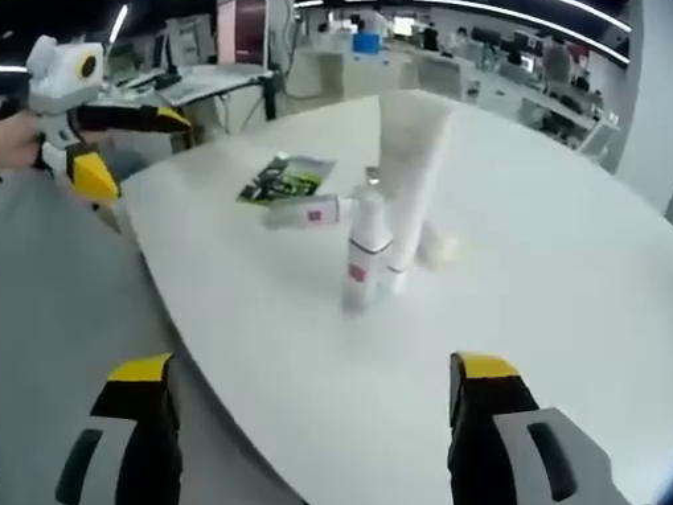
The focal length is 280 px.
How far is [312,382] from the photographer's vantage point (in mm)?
214

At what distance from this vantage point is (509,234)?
0.355m

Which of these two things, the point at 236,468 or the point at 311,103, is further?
the point at 311,103

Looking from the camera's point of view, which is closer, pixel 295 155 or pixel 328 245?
pixel 328 245

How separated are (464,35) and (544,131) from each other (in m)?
2.523

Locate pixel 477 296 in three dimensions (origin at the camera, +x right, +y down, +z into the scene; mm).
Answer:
(156, 50, 279)

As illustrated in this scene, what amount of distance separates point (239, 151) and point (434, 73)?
1.880 metres

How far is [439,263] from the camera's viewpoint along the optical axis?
1.031ft

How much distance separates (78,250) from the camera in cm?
31.0

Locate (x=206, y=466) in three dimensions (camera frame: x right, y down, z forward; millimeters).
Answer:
(-94, 168, 152)

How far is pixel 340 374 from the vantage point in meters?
0.220

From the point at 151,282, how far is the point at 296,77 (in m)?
3.754

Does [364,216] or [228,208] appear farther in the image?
[228,208]

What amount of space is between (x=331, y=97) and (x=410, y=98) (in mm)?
3560

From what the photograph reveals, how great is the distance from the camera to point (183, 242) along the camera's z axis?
1.086 ft

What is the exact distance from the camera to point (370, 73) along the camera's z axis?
2.393m

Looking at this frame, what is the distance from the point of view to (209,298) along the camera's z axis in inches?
10.66
